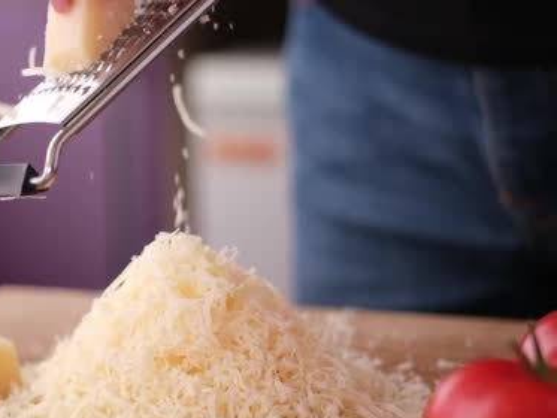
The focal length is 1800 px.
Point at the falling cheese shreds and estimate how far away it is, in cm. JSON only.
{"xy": [185, 111], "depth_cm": 63.7}
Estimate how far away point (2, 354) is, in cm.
63.5
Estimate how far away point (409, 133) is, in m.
0.817
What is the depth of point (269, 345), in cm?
59.6
